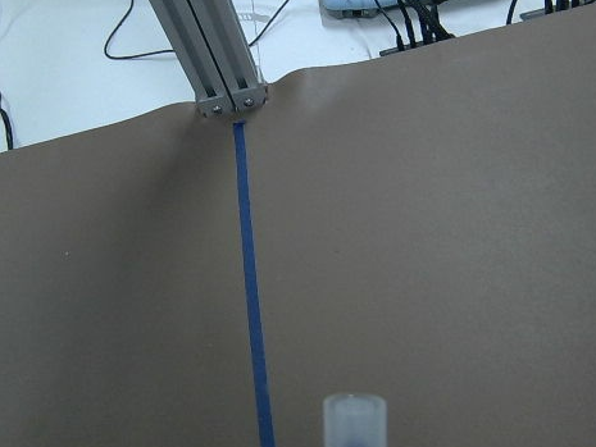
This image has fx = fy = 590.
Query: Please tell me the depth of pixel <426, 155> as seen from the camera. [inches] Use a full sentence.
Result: Pixel <426, 155> appears at a camera distance of 20.2 inches.
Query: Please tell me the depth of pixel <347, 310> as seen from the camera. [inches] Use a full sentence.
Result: Pixel <347, 310> appears at a camera distance of 17.7 inches.
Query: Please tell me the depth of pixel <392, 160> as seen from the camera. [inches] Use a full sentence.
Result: Pixel <392, 160> appears at a camera distance of 20.4 inches.
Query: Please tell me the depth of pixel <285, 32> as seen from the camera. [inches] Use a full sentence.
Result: Pixel <285, 32> appears at a camera distance of 32.1 inches.
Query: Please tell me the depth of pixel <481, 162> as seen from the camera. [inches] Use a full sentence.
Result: Pixel <481, 162> appears at a camera distance of 19.6 inches.
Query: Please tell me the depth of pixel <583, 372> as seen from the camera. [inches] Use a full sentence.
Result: Pixel <583, 372> appears at a camera distance of 15.3 inches.
